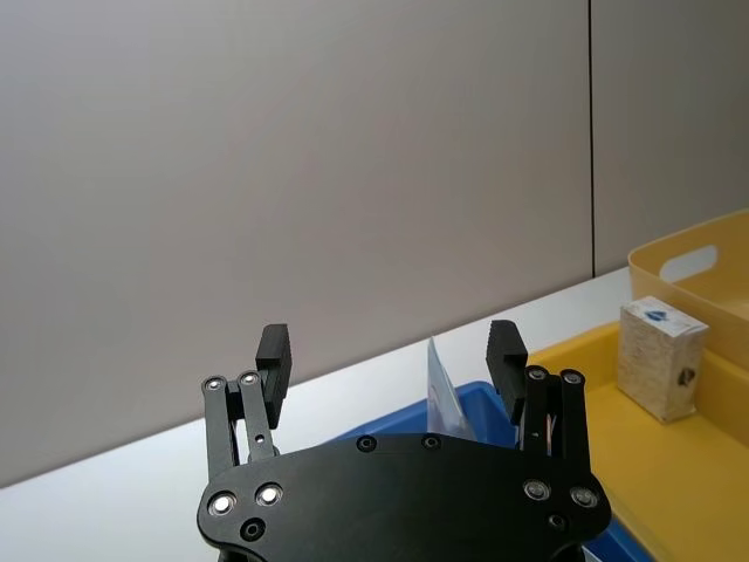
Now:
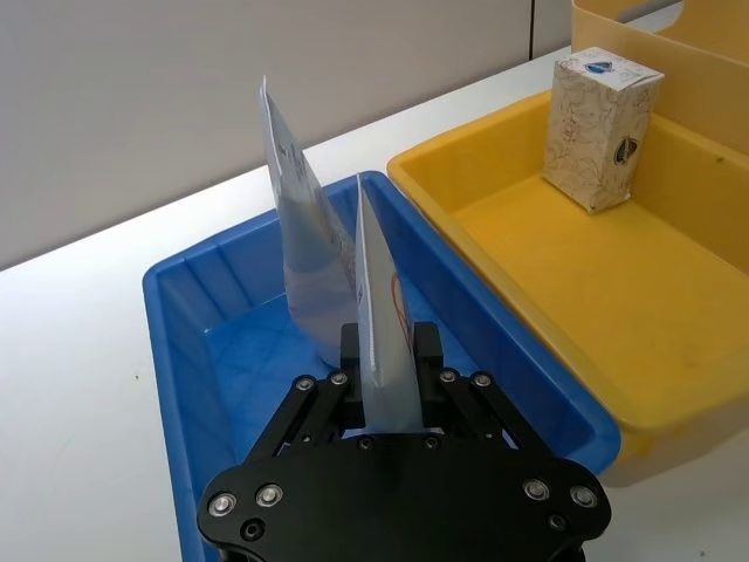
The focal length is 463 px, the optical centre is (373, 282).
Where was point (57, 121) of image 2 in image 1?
[242, 322]
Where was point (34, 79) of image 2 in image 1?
[236, 296]
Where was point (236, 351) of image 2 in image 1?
hidden
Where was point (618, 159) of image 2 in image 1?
[680, 383]
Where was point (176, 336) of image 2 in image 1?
hidden
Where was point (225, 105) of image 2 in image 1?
[356, 312]
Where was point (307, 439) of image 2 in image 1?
on the gripper
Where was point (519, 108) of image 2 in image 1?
[594, 334]
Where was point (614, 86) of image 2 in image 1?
[670, 332]
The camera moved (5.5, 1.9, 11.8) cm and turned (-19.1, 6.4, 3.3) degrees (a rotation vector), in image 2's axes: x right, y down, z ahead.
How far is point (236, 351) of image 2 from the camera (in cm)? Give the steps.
Match in image 1: hidden, so can't triangulate
Estimated depth ≈ 32.6 cm
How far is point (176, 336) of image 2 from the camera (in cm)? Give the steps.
Match in image 1: hidden, so can't triangulate
Estimated depth ≈ 27.8 cm
